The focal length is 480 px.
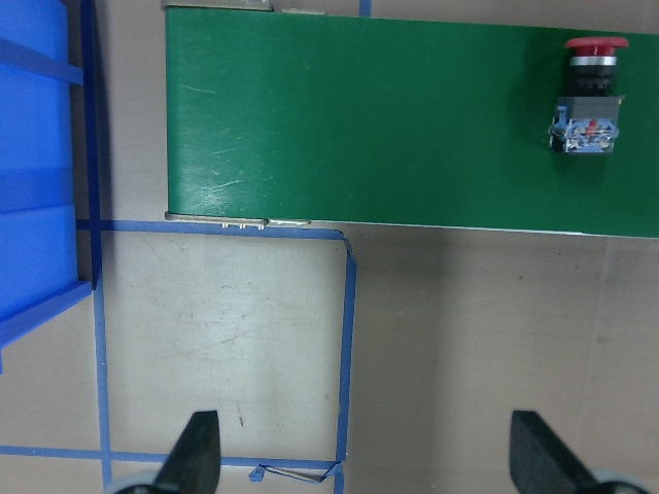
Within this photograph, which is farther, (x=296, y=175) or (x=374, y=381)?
(x=374, y=381)

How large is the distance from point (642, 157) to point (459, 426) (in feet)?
0.97

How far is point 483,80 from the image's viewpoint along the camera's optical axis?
0.35 m

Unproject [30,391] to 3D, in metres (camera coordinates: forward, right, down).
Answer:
(0.476, -0.302, 0.143)

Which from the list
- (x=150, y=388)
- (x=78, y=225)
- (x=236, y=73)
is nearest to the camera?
(x=236, y=73)

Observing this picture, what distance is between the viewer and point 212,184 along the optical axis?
1.205 feet

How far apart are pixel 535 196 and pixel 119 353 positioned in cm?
40.5

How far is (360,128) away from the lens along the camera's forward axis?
360 millimetres

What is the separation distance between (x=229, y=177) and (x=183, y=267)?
0.13m

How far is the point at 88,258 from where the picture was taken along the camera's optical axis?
17.74 inches

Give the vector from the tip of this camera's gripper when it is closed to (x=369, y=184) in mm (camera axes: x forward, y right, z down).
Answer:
(207, 16, -107)

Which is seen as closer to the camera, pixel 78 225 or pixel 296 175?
pixel 296 175

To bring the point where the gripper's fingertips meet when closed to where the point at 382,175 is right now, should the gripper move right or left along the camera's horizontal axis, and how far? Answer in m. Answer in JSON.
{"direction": "right", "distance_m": 0.026}

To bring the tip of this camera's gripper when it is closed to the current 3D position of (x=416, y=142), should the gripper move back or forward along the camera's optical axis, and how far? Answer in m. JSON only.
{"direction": "forward", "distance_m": 0.202}

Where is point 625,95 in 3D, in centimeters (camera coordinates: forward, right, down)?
(35.8, 22.0, -11.6)

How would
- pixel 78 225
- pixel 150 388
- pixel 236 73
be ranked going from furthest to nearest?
1. pixel 150 388
2. pixel 78 225
3. pixel 236 73

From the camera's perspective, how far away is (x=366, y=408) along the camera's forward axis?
0.48 metres

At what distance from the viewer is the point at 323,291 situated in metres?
0.46

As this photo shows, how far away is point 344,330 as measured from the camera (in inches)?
18.22

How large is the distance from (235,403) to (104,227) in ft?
0.69

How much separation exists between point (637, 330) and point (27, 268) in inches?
21.45

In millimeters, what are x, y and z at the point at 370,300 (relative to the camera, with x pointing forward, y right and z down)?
(457, 36, 49)

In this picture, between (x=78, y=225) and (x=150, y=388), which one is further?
(x=150, y=388)

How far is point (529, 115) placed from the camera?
1.179ft

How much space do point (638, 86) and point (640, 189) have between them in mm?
77

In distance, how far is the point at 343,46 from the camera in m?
0.35

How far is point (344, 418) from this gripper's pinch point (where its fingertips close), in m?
0.34
